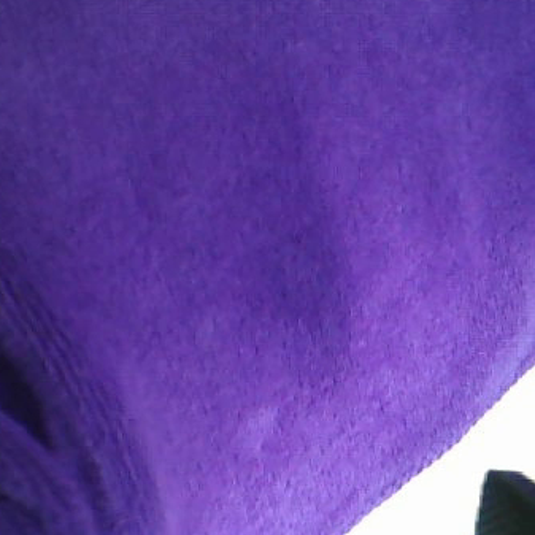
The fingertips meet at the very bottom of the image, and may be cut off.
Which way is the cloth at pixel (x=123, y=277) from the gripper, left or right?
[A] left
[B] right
A
